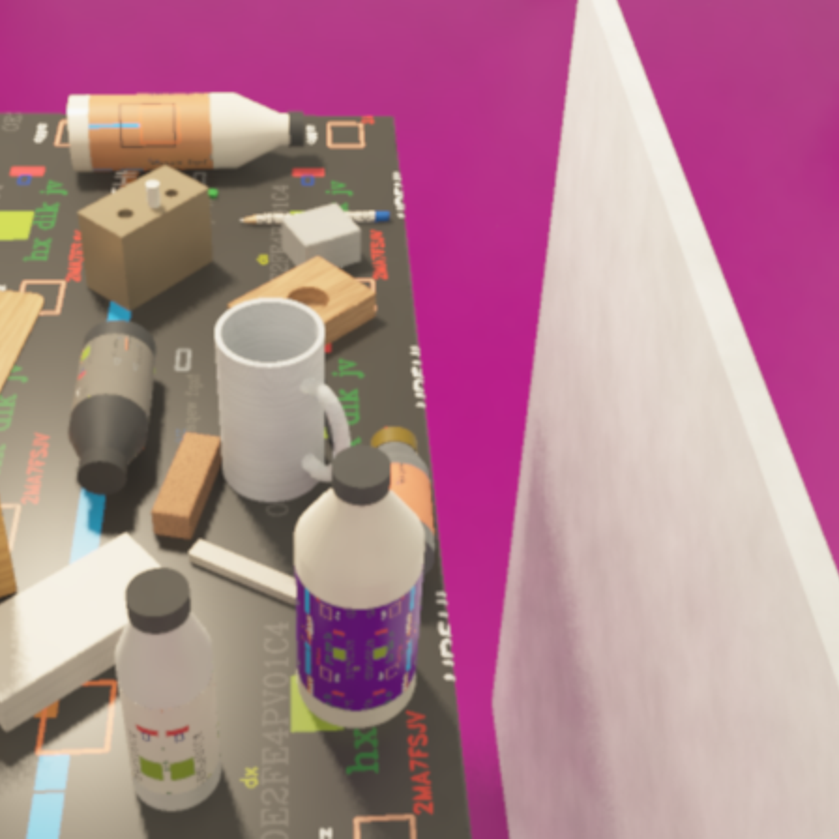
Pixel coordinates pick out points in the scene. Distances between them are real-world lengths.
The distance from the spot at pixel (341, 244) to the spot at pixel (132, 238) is 163 mm.
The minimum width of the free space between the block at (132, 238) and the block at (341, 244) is 55 mm.
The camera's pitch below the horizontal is 43 degrees.
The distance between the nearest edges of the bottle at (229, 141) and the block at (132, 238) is 77 mm.
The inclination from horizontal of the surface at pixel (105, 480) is 90 degrees.
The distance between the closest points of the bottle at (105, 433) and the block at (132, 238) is 72 mm.
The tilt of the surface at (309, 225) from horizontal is 0 degrees.
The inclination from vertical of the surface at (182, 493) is 90 degrees.
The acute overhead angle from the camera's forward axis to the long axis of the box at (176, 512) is 7 degrees.
